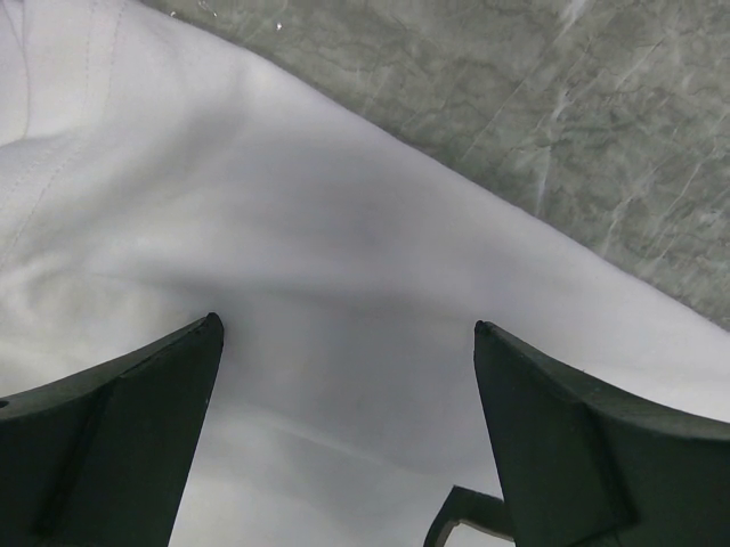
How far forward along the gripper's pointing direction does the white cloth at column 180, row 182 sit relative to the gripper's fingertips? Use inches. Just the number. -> 1.2
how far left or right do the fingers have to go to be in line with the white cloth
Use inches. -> left: 2.1
